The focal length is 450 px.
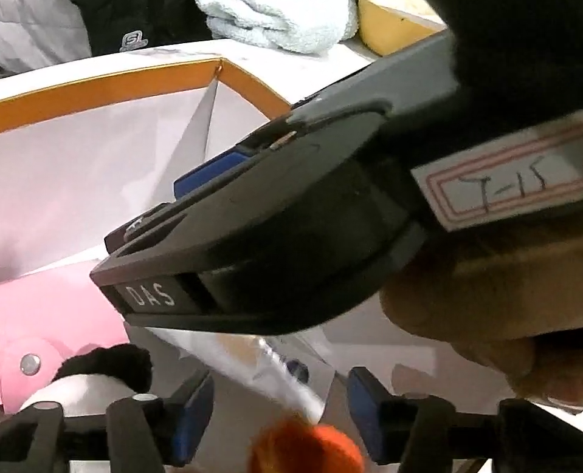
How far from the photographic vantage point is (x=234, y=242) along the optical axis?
6.7 centimetres

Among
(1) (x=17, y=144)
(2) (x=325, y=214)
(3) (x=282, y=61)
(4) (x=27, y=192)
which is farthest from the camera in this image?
(3) (x=282, y=61)

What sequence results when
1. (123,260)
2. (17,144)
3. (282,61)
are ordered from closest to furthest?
(123,260) → (17,144) → (282,61)

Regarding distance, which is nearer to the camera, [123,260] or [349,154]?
[349,154]

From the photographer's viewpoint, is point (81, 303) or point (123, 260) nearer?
point (123, 260)

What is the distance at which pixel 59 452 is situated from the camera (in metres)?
0.072

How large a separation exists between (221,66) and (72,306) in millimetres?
150

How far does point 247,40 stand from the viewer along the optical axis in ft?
1.811

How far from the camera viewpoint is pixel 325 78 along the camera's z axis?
0.533 meters

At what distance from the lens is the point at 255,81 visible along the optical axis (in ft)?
0.738

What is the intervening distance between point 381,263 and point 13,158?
7.48 inches

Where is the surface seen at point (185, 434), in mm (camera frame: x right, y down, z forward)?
(-26, 48, 101)

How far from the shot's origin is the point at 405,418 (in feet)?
0.340

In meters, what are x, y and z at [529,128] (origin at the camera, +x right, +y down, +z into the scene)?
(0.030, -0.014, 0.051)

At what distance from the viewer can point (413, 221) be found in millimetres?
67

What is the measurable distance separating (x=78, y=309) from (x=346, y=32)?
582 millimetres

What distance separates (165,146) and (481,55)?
0.728 feet

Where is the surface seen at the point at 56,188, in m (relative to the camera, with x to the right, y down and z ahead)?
(-0.121, -0.027, 0.213)

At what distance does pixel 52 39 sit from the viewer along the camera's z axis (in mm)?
670

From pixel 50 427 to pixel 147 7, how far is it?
28.85 inches

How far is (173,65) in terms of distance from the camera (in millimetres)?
215

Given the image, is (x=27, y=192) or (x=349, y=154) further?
(x=27, y=192)
